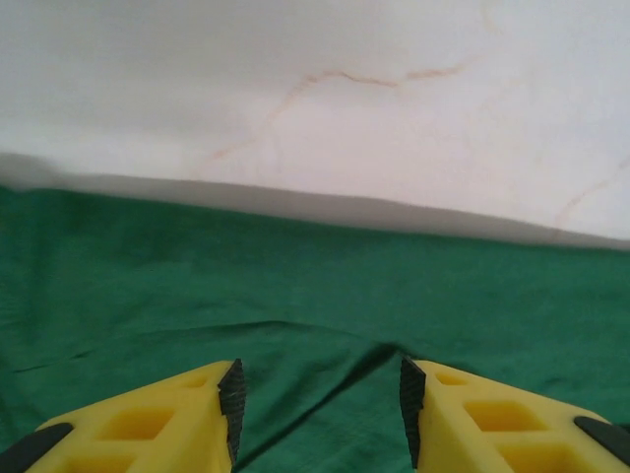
closest to cam between pixel (551,71) and pixel (182,29)? Tell me briefly.
That's pixel (182,29).
Distance between pixel (476,372) and pixel (72,217) please
Tell me briefly.
Estimated: 21.6 cm.
How long would a straight line from pixel (182,29) to pixel (9,371) be? Tell me briefly.
Roughly 15.4 cm.
